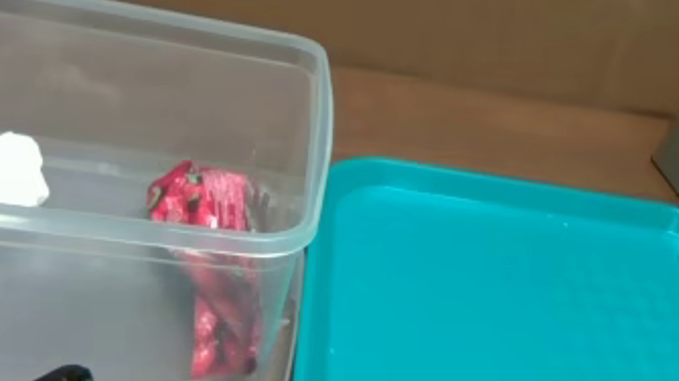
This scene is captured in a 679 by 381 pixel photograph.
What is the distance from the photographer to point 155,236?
0.21m

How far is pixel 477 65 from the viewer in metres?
0.61

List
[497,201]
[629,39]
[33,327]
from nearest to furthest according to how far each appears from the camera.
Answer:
[33,327], [497,201], [629,39]

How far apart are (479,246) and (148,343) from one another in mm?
220

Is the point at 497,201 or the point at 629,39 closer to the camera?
the point at 497,201

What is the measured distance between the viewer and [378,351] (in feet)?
1.06

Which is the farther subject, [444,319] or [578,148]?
[578,148]

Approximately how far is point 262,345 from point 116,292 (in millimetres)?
58

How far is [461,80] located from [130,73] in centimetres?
34.2

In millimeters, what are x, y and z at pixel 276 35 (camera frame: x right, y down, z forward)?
(-32, -84, 359)

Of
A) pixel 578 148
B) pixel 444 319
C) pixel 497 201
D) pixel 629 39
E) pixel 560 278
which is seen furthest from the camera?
pixel 629 39

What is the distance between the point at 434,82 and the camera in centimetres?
61.7

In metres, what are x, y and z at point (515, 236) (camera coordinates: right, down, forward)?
(0.116, 0.030, 0.423)

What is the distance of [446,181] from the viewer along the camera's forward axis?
1.465ft

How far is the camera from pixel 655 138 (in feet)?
1.97

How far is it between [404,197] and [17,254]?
0.26 metres

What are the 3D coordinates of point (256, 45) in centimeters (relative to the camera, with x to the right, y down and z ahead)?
(-4.3, -7.8, 35.8)

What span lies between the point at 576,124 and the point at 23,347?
490 mm

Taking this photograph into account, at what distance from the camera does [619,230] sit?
448 millimetres

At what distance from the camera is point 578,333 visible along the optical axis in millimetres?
354

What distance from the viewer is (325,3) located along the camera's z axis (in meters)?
0.58

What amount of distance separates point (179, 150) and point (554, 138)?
1.068 ft

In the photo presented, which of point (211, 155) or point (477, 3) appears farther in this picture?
point (477, 3)
